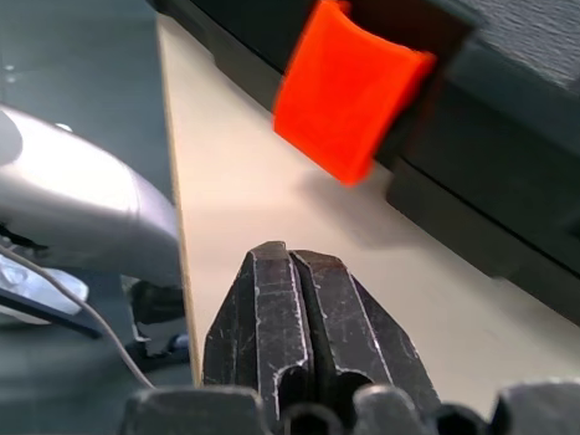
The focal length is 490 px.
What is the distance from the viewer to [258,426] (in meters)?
0.050

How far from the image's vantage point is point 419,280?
0.146m

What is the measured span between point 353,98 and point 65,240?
1.059 feet

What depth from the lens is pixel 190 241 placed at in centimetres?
14.9

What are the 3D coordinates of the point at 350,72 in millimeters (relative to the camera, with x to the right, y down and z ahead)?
(14, -35, 122)

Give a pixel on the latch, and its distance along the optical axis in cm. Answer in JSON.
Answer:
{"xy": [349, 90], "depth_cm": 12.4}

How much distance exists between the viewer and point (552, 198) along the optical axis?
117mm

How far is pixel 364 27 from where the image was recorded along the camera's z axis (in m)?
0.127

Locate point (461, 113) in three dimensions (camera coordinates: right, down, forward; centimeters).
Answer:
(3.9, -2.4, 11.8)

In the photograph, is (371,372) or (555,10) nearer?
(371,372)

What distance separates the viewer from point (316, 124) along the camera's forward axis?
134mm

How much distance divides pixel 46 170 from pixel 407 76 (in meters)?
0.307

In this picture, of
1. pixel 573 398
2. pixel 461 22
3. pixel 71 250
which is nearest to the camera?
pixel 573 398

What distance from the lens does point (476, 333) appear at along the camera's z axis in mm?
137

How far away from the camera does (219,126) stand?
17.5 centimetres

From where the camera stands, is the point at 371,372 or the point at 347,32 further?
the point at 347,32

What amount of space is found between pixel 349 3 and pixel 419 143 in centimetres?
3.9
